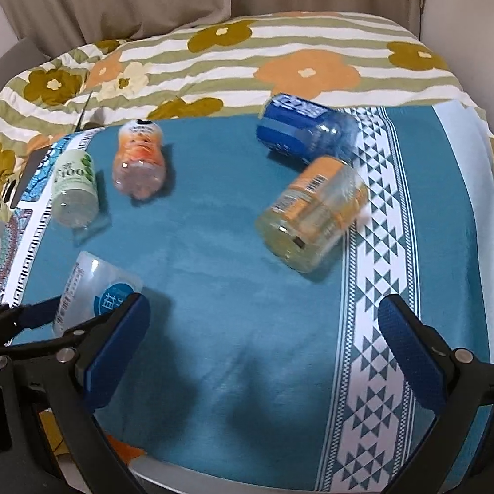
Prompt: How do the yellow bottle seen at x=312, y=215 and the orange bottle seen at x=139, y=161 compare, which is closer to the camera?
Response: The yellow bottle.

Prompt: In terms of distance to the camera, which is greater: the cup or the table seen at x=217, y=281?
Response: The table.

